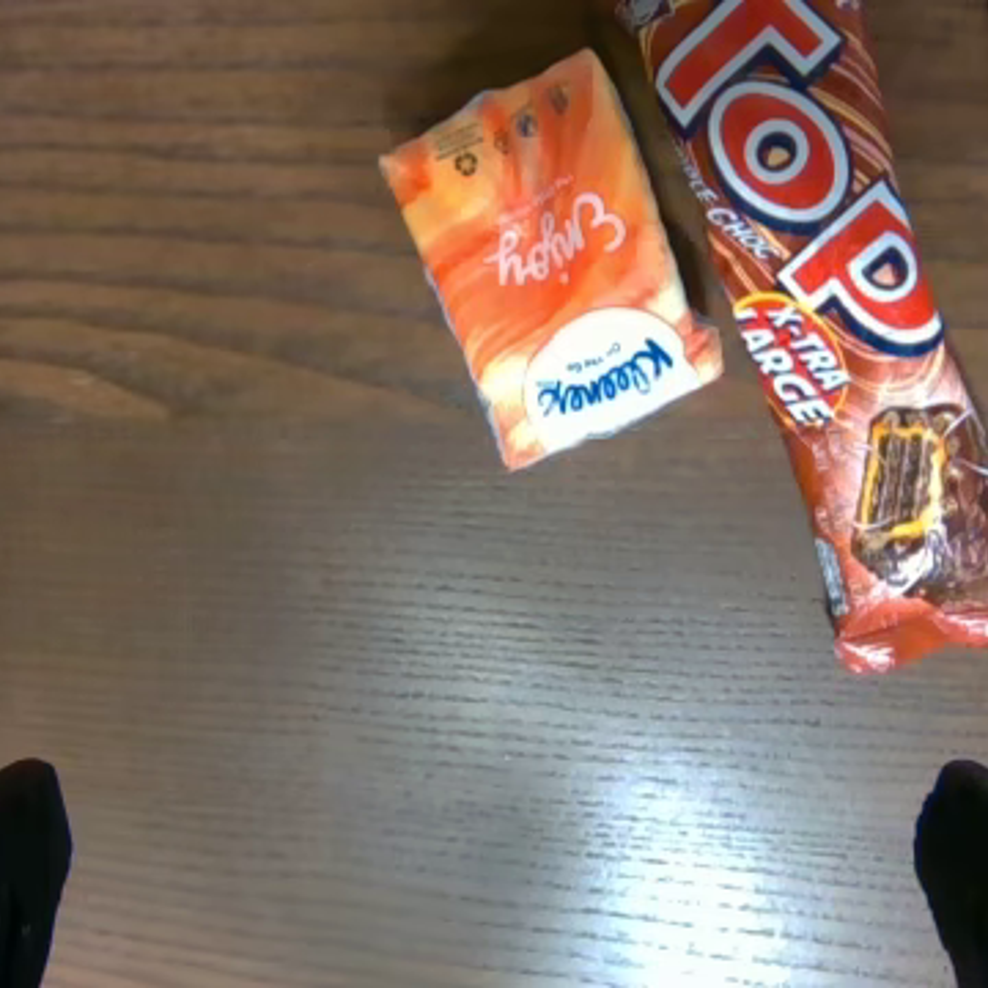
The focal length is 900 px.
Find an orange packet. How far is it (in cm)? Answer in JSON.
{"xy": [522, 193], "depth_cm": 18.3}
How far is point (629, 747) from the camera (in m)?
0.234
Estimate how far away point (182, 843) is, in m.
0.258
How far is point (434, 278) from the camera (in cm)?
19.2
